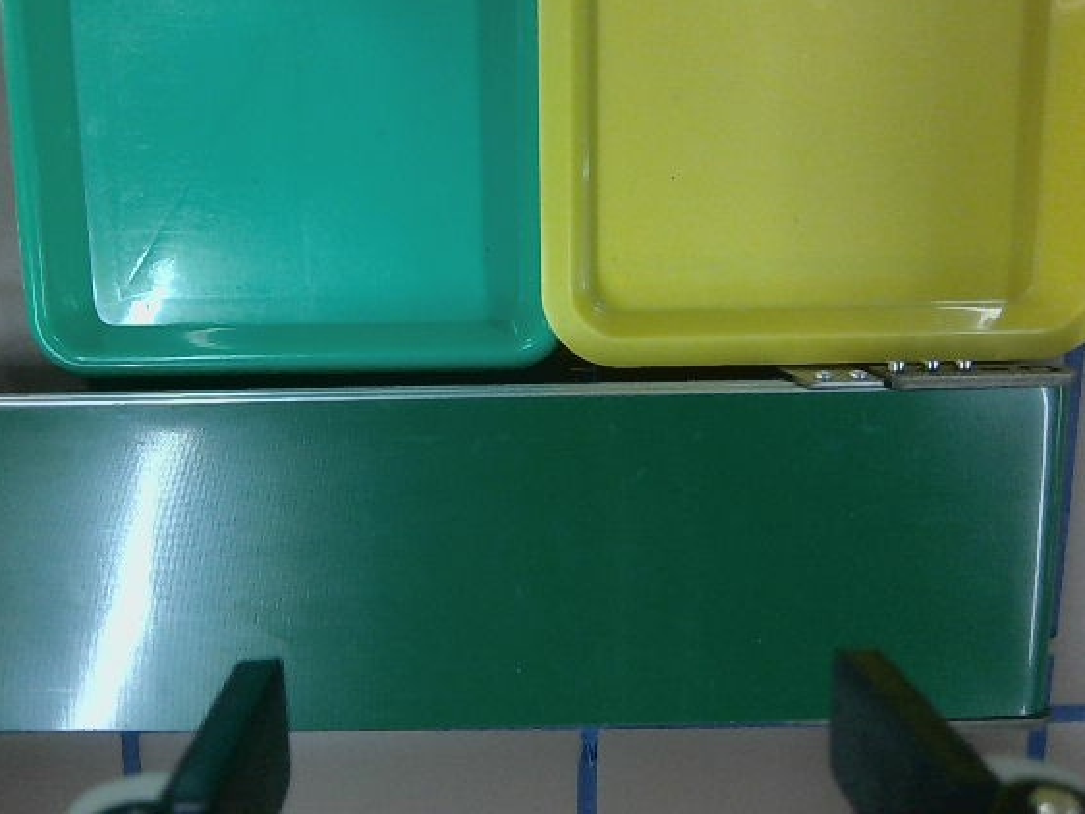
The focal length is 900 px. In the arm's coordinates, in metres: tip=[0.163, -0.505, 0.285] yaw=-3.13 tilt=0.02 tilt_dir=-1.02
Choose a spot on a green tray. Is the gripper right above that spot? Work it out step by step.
Green tray: pixel (275, 101)
Spot straight below the gripper: (523, 441)
Error right in the image ~ -0.112 m
Error up in the image ~ 0.155 m
Image right, in the arm's axes = (cos(yaw), sin(yaw)) = (cos(-3.13), sin(-3.13)) = (-1.000, -0.012)
Image up, in the arm's axes = (-sin(yaw), cos(yaw)) = (0.012, -1.000)
Move = error right * image right + error up * image up = -0.112 * (-1.000, -0.012) + 0.155 * (0.012, -1.000) = (0.114, -0.154) m
Goal = tip + move = (0.163, -0.505) + (0.114, -0.154) = (0.277, -0.659) m
Length of the move = sqrt(0.114**2 + (-0.154)**2) = 0.192 m
Lined up (within 0.02 m)? 0.192 >= 0.02, so no
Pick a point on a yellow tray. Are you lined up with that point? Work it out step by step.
Yellow tray: pixel (823, 95)
Spot straight below the gripper: (523, 441)
Error right in the image ~ 0.146 m
Error up in the image ~ 0.150 m
Image right, in the arm's axes = (cos(yaw), sin(yaw)) = (cos(-3.13), sin(-3.13)) = (-1.000, -0.012)
Image up, in the arm's axes = (-sin(yaw), cos(yaw)) = (0.012, -1.000)
Move = error right * image right + error up * image up = 0.146 * (-1.000, -0.012) + 0.150 * (0.012, -1.000) = (-0.144, -0.152) m
Goal = tip + move = (0.163, -0.505) + (-0.144, -0.152) = (0.019, -0.657) m
Length of the move = sqrt((-0.144)**2 + (-0.152)**2) = 0.209 m
Lined up (within 0.02 m)? 0.209 >= 0.02, so no
